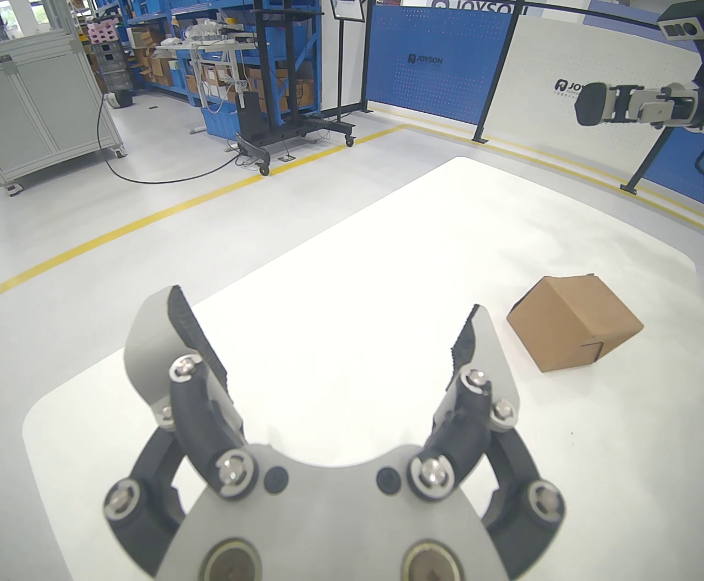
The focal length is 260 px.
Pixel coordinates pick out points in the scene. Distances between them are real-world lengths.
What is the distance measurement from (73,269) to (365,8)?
3698 mm

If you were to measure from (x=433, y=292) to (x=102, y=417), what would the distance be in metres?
0.408

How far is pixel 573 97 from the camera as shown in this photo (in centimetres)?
202.3

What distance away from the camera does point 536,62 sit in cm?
206.3

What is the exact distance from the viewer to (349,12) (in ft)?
7.142

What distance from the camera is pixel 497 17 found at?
2.047 metres

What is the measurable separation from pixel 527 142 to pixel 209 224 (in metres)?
2.981

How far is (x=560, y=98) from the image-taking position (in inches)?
82.28

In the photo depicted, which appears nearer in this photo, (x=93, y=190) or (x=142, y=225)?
(x=142, y=225)

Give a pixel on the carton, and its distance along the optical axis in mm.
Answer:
(571,329), 260 mm

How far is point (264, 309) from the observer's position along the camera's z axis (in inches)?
13.31

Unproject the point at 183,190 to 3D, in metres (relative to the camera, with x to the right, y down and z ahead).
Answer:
(-1.083, -0.740, 1.821)

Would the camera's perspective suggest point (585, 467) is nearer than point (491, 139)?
Yes

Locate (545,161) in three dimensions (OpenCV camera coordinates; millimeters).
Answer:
(2003, -1281, 2399)

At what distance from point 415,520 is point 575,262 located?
57.7 cm

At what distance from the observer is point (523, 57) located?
2.102 meters

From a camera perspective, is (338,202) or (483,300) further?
(338,202)

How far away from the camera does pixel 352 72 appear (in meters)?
2.993
